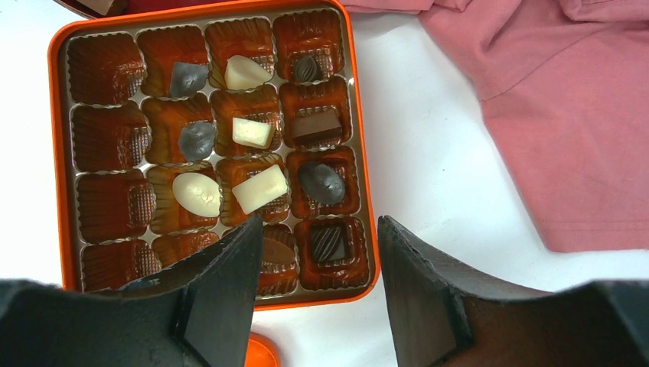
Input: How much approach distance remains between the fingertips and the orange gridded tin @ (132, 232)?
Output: 30mm
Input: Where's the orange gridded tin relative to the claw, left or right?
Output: left
